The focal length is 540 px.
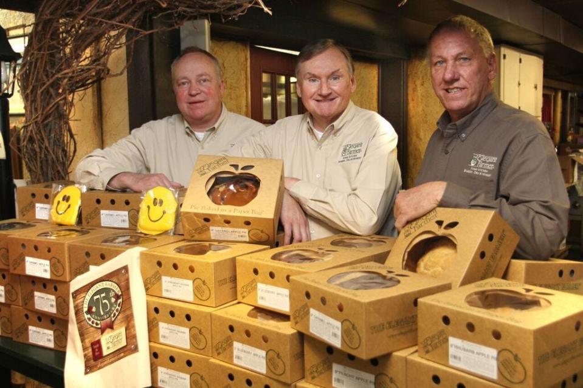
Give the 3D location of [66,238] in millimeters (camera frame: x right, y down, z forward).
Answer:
(-777, 155, 1871)

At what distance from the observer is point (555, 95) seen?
32.3ft

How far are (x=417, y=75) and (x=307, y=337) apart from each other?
4510mm

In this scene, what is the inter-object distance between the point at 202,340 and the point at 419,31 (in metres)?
4.07

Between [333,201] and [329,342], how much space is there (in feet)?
2.66

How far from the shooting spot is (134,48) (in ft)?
9.74

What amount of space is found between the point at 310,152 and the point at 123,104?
144 centimetres

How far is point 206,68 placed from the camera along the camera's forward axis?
2.69 meters

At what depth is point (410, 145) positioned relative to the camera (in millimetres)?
5441

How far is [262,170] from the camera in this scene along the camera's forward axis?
1.75 meters

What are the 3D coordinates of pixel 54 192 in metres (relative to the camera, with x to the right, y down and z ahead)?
(-0.99, -0.01, 2.27)

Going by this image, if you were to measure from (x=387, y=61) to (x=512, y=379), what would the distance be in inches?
180

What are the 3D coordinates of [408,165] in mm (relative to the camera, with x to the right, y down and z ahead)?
(1186, -289, 5480)

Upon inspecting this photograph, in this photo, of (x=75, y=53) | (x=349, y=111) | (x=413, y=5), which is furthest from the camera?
(x=413, y=5)

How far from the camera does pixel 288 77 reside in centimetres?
417

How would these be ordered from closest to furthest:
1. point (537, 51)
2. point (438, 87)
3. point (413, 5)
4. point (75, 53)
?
1. point (438, 87)
2. point (75, 53)
3. point (413, 5)
4. point (537, 51)

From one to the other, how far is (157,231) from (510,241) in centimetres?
115

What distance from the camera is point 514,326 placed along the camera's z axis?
0.92 meters

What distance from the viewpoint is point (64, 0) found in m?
2.58

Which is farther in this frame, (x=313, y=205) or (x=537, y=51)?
(x=537, y=51)

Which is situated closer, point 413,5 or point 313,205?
point 313,205

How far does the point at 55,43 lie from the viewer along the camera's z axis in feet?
8.59

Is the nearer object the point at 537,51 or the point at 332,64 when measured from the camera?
the point at 332,64
